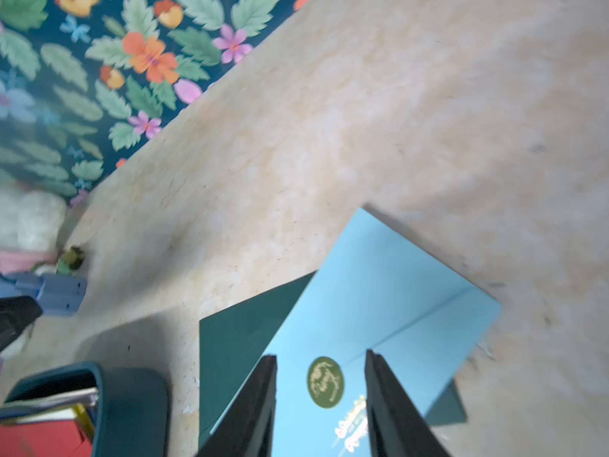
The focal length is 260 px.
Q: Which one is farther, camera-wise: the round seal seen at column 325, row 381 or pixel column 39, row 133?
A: pixel column 39, row 133
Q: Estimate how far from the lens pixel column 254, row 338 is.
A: That's 230 mm.
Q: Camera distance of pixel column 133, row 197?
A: 483 mm.
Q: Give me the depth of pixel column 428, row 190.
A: 188 mm or so.
